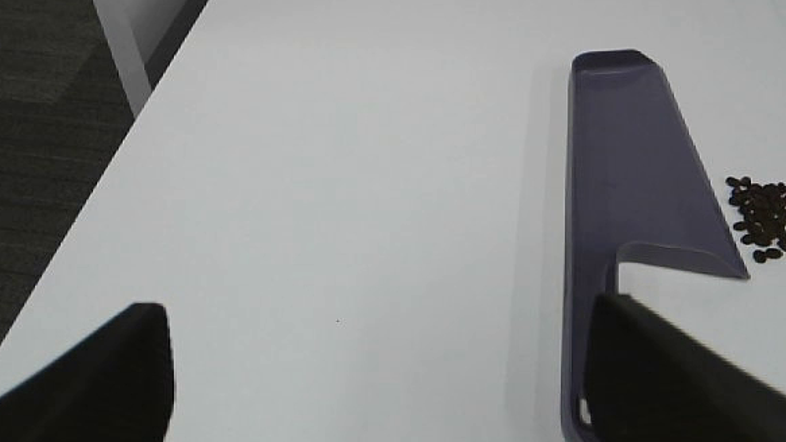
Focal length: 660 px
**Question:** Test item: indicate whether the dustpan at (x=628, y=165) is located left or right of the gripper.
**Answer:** Pretty sure it's right.

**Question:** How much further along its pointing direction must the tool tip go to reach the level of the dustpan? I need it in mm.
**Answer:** Approx. 386 millimeters.

